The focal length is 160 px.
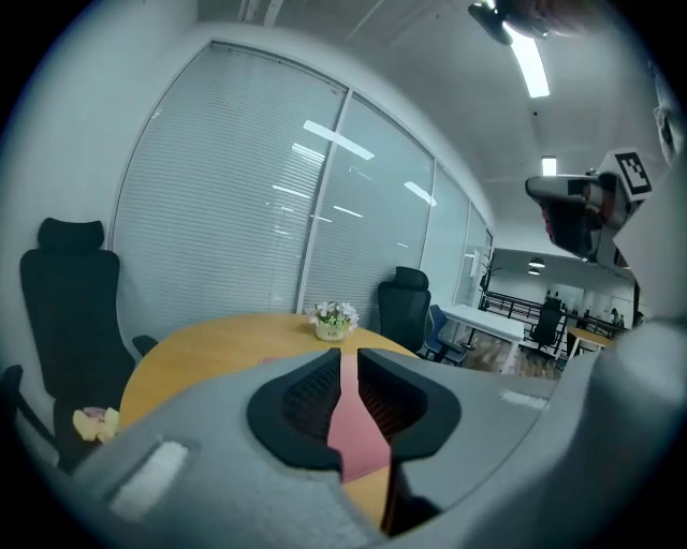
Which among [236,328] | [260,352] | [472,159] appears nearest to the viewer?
[260,352]

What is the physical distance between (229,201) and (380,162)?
105.7cm

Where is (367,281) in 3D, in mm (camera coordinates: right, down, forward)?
(165, 80, 1211)

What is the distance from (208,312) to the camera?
2.255 ft

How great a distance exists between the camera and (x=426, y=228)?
1494mm

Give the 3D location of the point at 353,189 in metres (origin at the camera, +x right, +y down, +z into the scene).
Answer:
(0.053, -0.546, 1.013)

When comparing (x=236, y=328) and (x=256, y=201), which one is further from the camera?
(x=256, y=201)

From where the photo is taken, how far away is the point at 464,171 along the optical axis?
6.104 ft

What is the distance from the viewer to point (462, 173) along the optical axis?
6.003ft

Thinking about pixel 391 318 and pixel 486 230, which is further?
pixel 486 230

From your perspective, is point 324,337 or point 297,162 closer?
point 324,337

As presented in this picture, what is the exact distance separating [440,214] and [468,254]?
116.3cm

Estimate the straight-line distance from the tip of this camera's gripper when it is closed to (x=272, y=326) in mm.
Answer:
733

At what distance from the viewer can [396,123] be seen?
1097mm

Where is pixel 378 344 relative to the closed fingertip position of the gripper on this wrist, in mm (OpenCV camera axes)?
(152, 310, 636)

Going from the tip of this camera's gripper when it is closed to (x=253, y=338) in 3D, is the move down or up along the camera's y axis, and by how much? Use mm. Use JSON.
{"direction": "down", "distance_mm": 217}

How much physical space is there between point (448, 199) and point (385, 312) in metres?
1.565

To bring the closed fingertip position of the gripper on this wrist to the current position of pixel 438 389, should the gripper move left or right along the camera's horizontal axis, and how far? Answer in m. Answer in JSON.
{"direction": "right", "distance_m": 0.031}

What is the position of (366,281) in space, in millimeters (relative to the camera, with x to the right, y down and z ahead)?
(156, 80, 1204)

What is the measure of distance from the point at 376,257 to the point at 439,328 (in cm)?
114.8

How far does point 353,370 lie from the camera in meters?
0.512

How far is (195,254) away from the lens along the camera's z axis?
24.51 inches

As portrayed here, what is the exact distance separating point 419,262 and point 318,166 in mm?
1224

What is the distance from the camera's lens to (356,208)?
1050 millimetres

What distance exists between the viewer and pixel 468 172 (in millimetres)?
1949

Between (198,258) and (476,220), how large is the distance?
3.476m

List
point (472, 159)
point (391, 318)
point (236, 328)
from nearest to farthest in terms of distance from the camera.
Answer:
point (236, 328)
point (391, 318)
point (472, 159)
